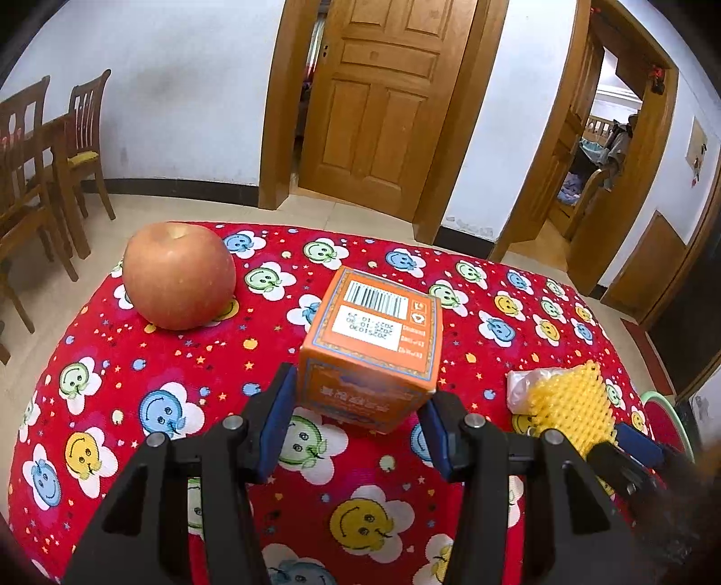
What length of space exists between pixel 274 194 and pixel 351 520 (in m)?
1.527

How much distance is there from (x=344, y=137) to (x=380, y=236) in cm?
64.1

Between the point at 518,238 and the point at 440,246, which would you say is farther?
the point at 518,238

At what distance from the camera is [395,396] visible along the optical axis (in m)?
0.088

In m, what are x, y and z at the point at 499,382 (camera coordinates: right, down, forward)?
(0.100, 0.059, 0.169)

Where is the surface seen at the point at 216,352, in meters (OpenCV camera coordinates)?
(-0.083, 0.032, 0.146)

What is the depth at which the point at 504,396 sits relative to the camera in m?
0.161

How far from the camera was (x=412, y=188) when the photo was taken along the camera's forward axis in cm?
146.7

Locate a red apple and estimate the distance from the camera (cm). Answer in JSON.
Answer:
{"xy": [179, 275], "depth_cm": 12.8}

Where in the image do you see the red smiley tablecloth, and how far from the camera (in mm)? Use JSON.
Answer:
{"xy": [135, 378], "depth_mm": 117}

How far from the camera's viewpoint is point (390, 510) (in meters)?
0.101

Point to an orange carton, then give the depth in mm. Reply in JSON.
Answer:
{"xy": [372, 344], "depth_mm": 86}

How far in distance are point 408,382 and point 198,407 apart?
11.0 cm

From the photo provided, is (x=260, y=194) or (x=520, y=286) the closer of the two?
(x=520, y=286)

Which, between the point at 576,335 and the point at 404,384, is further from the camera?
the point at 576,335

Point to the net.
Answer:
(570, 405)

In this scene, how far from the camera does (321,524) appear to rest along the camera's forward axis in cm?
9.1

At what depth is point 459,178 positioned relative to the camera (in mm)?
1212

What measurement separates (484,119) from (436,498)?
4.555ft

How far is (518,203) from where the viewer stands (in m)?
1.236

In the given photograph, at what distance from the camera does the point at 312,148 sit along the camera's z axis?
151.1 centimetres
